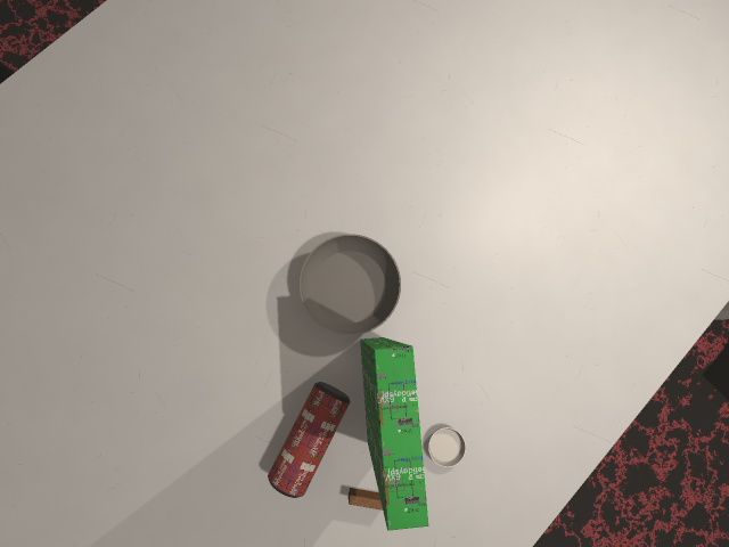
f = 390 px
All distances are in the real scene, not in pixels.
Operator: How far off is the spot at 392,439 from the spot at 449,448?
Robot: approx. 10.5 inches
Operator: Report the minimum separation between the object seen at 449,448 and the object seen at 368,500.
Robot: approx. 3.0 inches
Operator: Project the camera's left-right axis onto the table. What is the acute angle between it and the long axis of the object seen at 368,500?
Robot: approx. 11°
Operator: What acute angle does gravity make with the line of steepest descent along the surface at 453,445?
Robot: approx. 89°
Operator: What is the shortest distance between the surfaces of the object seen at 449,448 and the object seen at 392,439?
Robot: approx. 1.9 inches
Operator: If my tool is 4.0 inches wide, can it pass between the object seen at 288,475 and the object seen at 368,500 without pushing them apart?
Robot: nope
